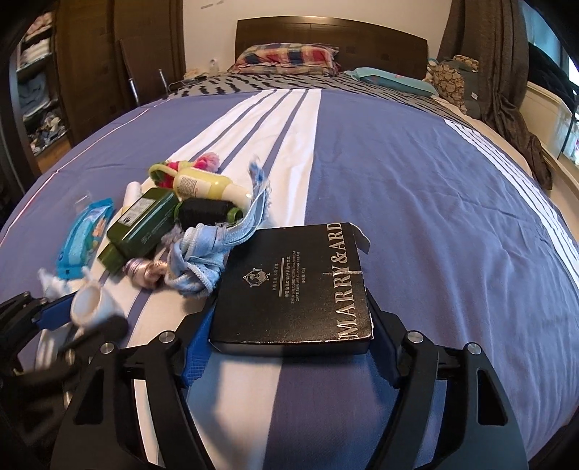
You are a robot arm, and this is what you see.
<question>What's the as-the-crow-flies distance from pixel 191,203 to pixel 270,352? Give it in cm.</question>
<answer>~12.0 cm</answer>
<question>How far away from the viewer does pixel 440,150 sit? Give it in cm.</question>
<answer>Estimated at 32.0 cm.</answer>
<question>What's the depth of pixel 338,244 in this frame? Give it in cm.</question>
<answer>Roughly 11.5 cm from the viewpoint.</answer>
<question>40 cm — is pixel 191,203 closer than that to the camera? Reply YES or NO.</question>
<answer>YES</answer>
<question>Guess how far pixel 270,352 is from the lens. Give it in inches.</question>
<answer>Roughly 3.5 in.</answer>
